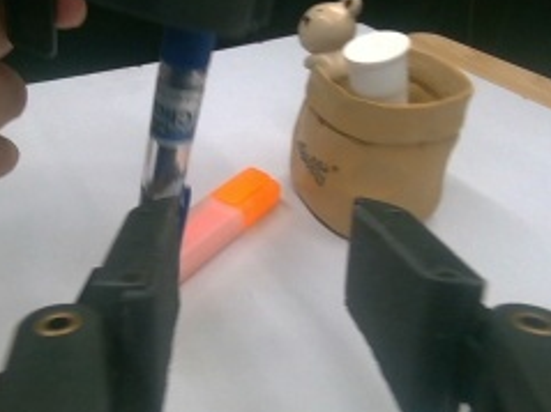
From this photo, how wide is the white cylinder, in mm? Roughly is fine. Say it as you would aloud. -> Twenty-four millimetres.
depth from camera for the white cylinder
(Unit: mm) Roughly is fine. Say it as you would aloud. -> Two hundred one millimetres.
